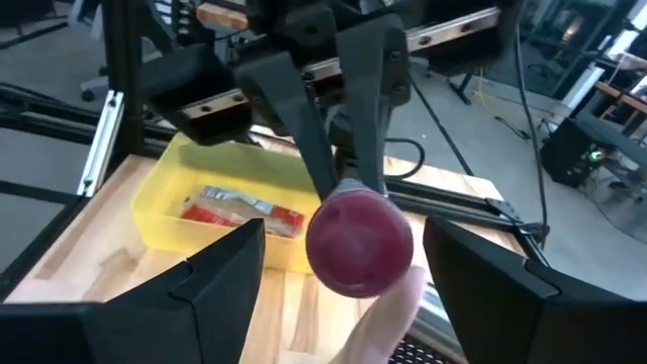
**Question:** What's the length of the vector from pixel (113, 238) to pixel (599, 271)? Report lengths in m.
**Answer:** Best guess: 2.842 m.

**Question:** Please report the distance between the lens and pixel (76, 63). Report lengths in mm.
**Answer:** 2418 mm.

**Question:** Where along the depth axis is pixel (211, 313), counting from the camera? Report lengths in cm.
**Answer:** The camera is 6.7 cm from pixel (211, 313).

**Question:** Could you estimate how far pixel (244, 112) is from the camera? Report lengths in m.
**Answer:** It's about 0.206 m away.

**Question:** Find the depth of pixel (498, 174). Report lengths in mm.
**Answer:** About 2931 mm from the camera.

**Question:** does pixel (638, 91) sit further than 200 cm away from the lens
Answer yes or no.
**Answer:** Yes.

